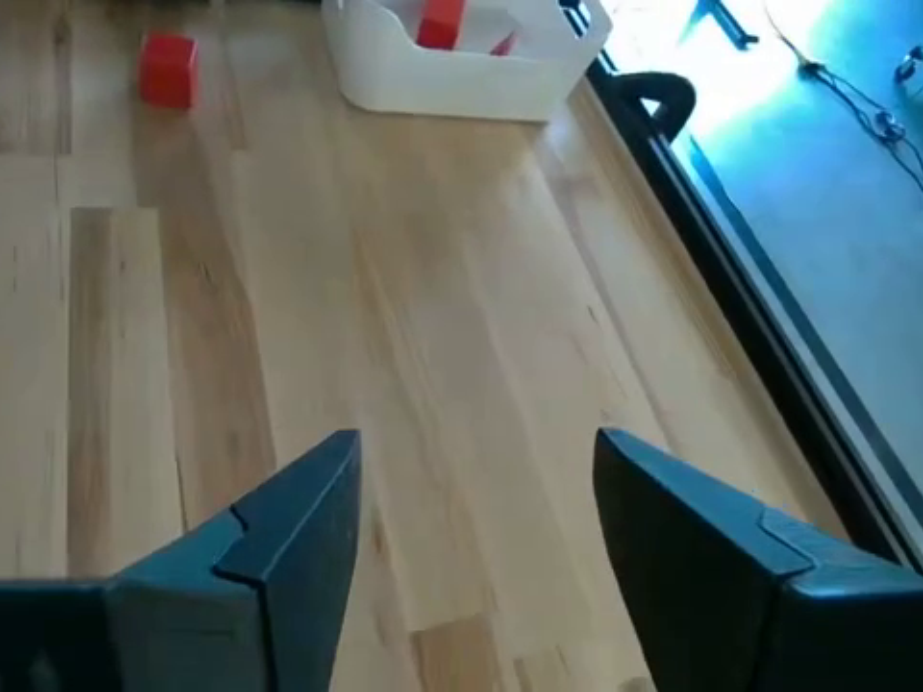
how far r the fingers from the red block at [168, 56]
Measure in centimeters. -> Approximately 37.7 cm.
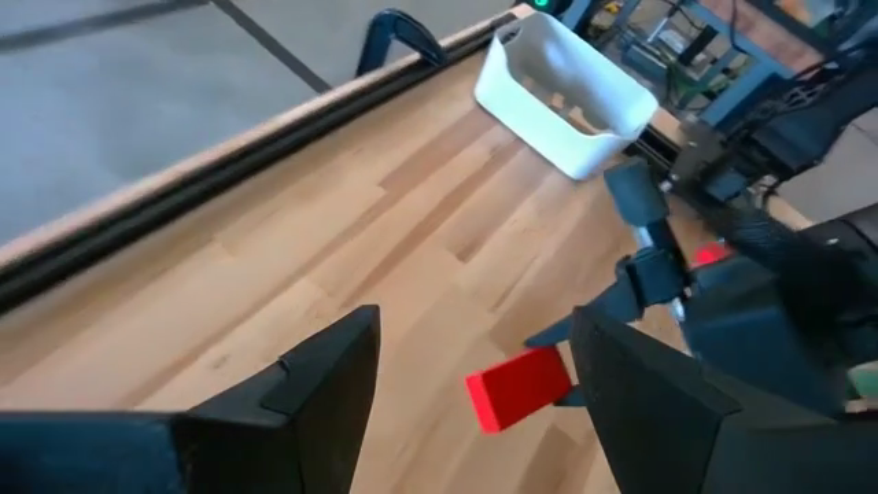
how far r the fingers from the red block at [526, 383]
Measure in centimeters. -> Approximately 14.9 cm.
